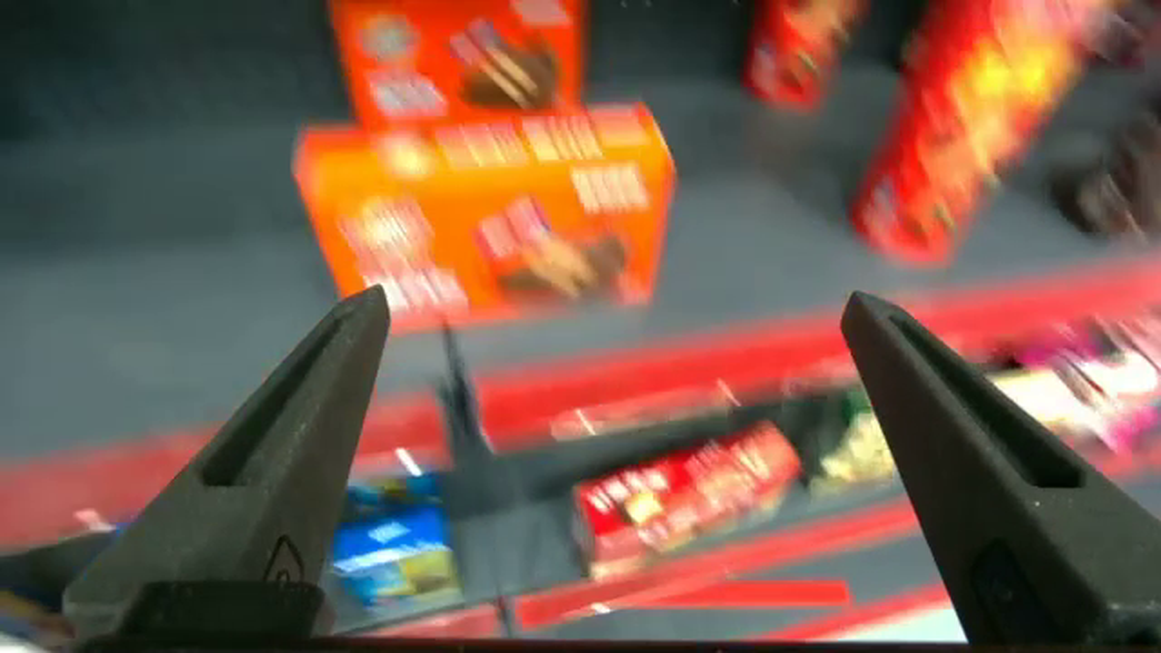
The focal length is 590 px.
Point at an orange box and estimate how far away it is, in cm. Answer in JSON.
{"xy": [465, 57], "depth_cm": 46.3}
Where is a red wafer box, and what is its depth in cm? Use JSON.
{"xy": [679, 497], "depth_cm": 62.3}
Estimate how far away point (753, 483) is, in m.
0.638
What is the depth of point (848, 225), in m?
0.425
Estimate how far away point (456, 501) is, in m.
0.713
